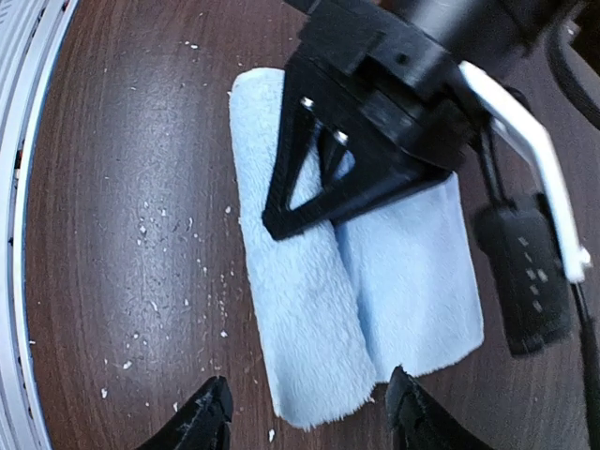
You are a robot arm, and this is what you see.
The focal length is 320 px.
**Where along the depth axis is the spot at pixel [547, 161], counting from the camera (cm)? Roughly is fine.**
The depth is 7 centimeters.

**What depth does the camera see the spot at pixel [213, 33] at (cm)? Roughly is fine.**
Depth: 20 centimeters.

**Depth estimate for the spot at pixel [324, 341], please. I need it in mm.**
130 millimeters from the camera.

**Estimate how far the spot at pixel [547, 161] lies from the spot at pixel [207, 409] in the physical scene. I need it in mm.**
Around 114 millimeters.

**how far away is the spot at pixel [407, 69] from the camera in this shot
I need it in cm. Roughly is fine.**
Depth: 7 centimeters.

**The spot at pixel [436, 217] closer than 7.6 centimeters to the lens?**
No

